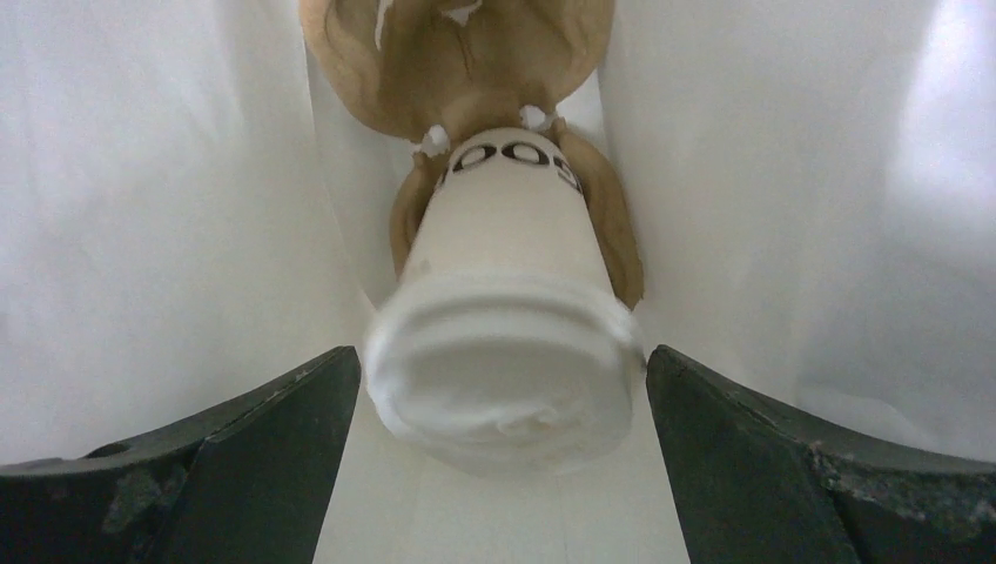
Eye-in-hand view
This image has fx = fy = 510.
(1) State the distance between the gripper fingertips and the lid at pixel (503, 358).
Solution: About 0.016 m straight-line.
